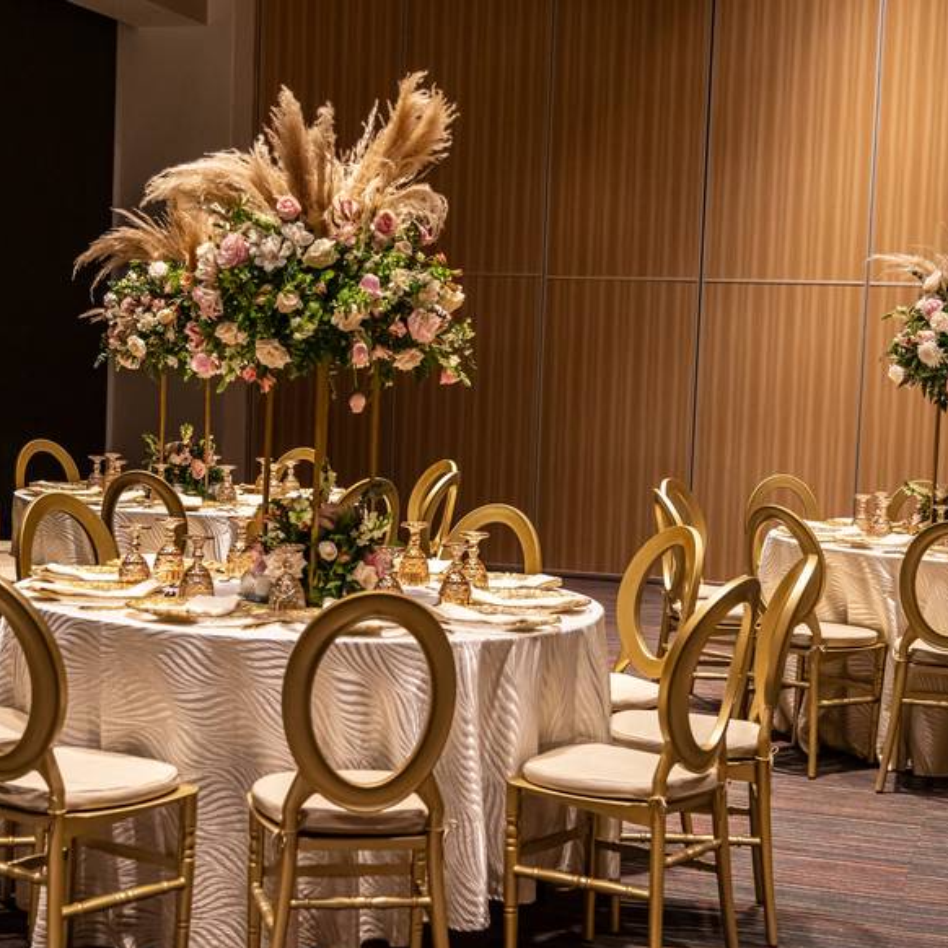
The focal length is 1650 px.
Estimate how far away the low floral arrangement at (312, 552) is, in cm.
415.2
